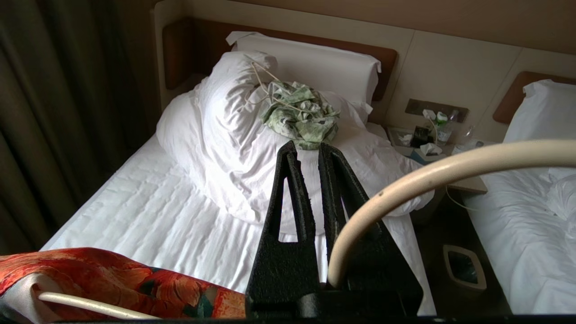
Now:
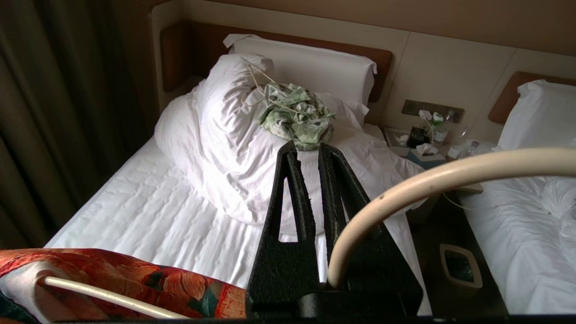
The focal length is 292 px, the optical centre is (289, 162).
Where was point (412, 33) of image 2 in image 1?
[417, 32]
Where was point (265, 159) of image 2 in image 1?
[269, 158]
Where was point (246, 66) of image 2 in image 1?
[250, 64]
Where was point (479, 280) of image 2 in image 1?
[482, 281]
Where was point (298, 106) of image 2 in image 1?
[302, 104]
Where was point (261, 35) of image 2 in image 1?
[265, 33]
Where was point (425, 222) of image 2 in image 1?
[428, 222]
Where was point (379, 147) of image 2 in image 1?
[383, 147]
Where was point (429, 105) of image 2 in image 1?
[433, 104]
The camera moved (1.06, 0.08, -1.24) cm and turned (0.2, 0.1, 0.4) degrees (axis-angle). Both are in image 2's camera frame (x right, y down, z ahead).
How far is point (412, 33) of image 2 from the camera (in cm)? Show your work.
Same point in image 1: (417, 32)
Lens distortion: small
With the camera's turn undone = (417, 32) rotated by (-0.2, -0.1, -0.4) degrees = (415, 32)
Disparity in x = 415 − 412 = 3 px, too small to triangulate
Depth by eye ≈ 145.4 cm
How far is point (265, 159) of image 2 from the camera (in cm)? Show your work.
Same point in image 1: (269, 158)
Lens distortion: small
With the camera's turn undone = (269, 158) rotated by (-0.2, -0.1, -0.4) degrees = (268, 159)
Disparity in x = 268 − 265 = 3 px, too small to triangulate
Depth by eye ≈ 97.1 cm
